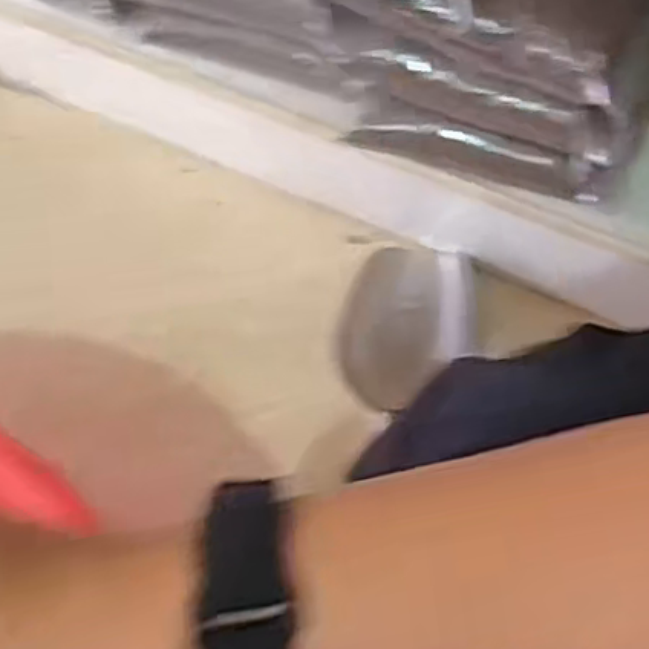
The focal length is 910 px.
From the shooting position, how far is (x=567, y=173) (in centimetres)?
69.0

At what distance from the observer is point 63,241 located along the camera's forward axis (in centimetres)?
110.0

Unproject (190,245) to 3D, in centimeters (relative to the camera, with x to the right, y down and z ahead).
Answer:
(-13.2, -8.4, 95.4)

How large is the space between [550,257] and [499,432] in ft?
1.632

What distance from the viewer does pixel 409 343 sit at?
823 mm

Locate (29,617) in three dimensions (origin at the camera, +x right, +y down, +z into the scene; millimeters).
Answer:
(-69, 69, 253)

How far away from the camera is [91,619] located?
256 mm

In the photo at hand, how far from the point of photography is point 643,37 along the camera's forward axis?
64.4 cm

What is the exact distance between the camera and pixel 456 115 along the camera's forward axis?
0.702 m

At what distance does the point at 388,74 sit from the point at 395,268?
7.96 inches

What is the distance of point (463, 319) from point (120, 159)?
0.503 m

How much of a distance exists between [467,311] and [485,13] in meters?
0.310

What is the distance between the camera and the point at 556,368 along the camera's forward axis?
0.351m

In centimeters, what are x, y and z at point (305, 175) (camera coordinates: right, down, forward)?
(-1.7, -14.5, 87.4)

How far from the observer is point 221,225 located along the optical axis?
3.096 ft

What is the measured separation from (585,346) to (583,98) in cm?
29.1

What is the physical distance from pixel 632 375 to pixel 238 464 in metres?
0.523

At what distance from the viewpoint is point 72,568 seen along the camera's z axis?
25.3 centimetres
